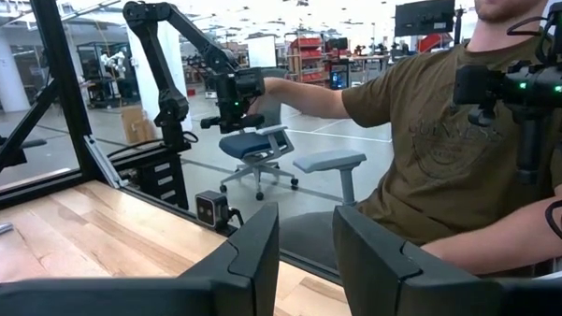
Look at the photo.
What's the distance to the olive shirt at <443, 140> from the camera position (centimetres)? Tell me briefly. The camera sees the olive shirt at <443, 140> at a depth of 53.2 cm.
What's the distance to the surface at <41, 275> from the camera position (centimetres)? Tell me briefly. The camera sees the surface at <41, 275> at a depth of 39.8 cm.
What's the distance to the surface at <223, 228> from the camera position (centimetres)? Tell me briefly. The camera sees the surface at <223, 228> at a depth of 47.3 cm.
